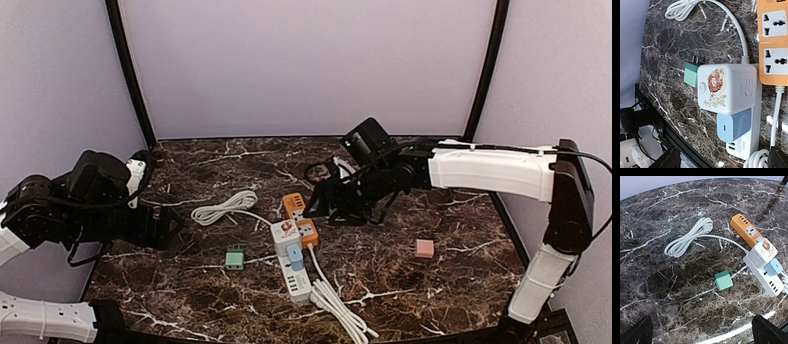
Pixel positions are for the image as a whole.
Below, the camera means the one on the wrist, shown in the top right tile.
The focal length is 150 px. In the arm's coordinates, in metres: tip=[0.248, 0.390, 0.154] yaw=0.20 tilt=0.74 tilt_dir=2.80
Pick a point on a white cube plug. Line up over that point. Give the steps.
White cube plug: pixel (726, 88)
Going straight down, the gripper lands at: (784, 107)
Offset right in the picture ≈ -0.037 m
Offset up in the picture ≈ 0.038 m
Picture right, in the arm's axes = (cos(yaw), sin(yaw)) = (cos(0.20), sin(0.20)) = (0.980, 0.199)
Picture up, in the arm's axes = (-sin(yaw), cos(yaw)) = (-0.199, 0.980)
Move = offset right × picture right + offset up × picture up = -0.037 × (0.980, 0.199) + 0.038 × (-0.199, 0.980) = (-0.044, 0.030) m
Target = tip + move = (0.248, 0.390) + (-0.044, 0.030) = (0.204, 0.420) m
Length of the move = √((-0.044)² + 0.030²) = 0.053 m
Lined up already (within 0.02 m)? 0.053 ≥ 0.02, so no
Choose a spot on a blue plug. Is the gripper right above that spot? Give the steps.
Blue plug: pixel (735, 127)
Going straight down, the gripper lands at: (784, 107)
Offset right in the picture ≈ -0.042 m
Offset up in the picture ≈ -0.014 m
Picture right, in the arm's axes = (cos(yaw), sin(yaw)) = (cos(0.20), sin(0.20)) = (0.980, 0.199)
Picture up, in the arm's axes = (-sin(yaw), cos(yaw)) = (-0.199, 0.980)
Move = offset right × picture right + offset up × picture up = -0.042 × (0.980, 0.199) + (-0.014) × (-0.199, 0.980) = (-0.038, -0.022) m
Target = tip + move = (0.248, 0.390) + (-0.038, -0.022) = (0.210, 0.368) m
Length of the move = √((-0.038)² + (-0.022)²) = 0.044 m
Lined up (within 0.02 m)? 0.044 ≥ 0.02, so no
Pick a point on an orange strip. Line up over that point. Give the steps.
Orange strip: pixel (776, 28)
Going straight down, the gripper lands at: (784, 107)
Offset right in the picture ≈ -0.002 m
Offset up in the picture ≈ 0.110 m
Picture right, in the arm's axes = (cos(yaw), sin(yaw)) = (cos(0.20), sin(0.20)) = (0.980, 0.199)
Picture up, in the arm's axes = (-sin(yaw), cos(yaw)) = (-0.199, 0.980)
Move = offset right × picture right + offset up × picture up = -0.002 × (0.980, 0.199) + 0.110 × (-0.199, 0.980) = (-0.024, 0.107) m
Target = tip + move = (0.248, 0.390) + (-0.024, 0.107) = (0.224, 0.497) m
Length of the move = √((-0.024)² + 0.107²) = 0.110 m
Lined up already (within 0.02 m)? 0.110 ≥ 0.02, so no
